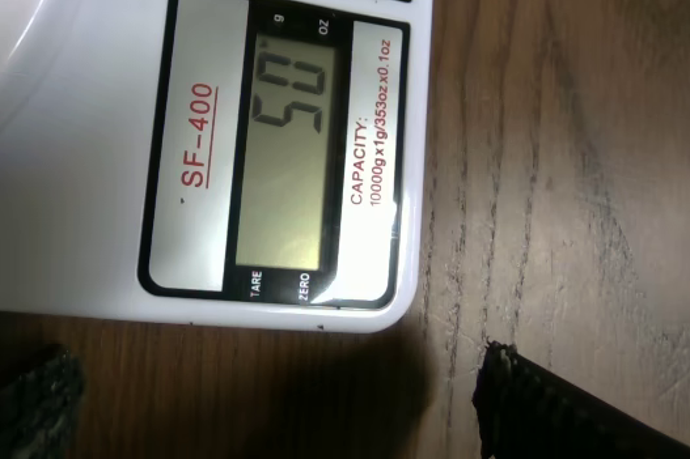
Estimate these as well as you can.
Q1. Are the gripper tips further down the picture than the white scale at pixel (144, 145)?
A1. Yep.

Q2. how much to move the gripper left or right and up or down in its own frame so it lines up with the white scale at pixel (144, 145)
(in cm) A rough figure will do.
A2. Move 3 centimeters to the left and 5 centimeters up.

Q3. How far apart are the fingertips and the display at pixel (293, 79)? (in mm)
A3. It measures 67 millimeters.

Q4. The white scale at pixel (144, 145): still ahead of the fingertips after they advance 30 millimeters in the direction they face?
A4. Nope

